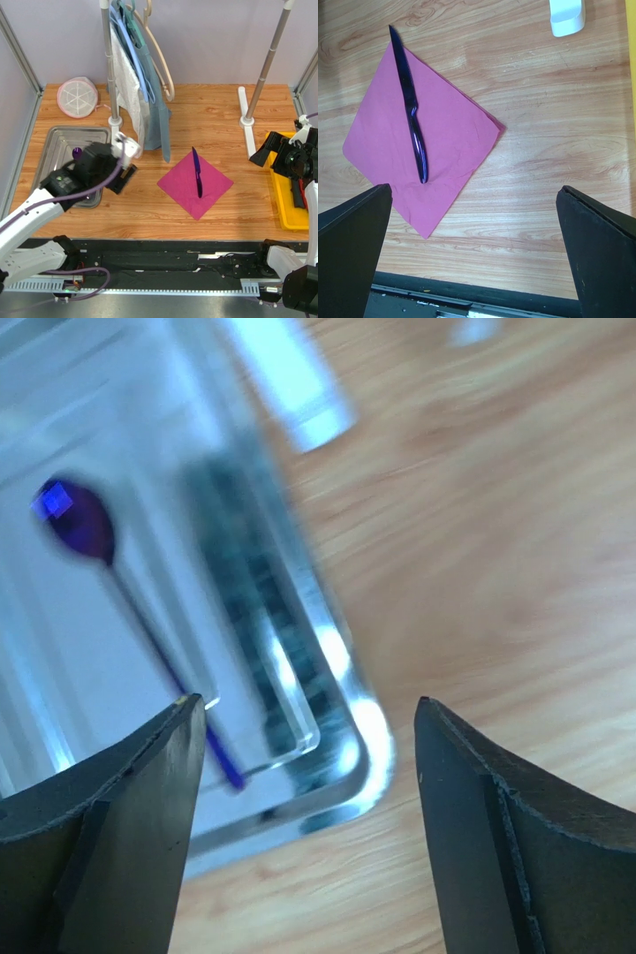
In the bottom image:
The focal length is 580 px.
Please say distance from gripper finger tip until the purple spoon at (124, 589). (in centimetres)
22.9 centimetres
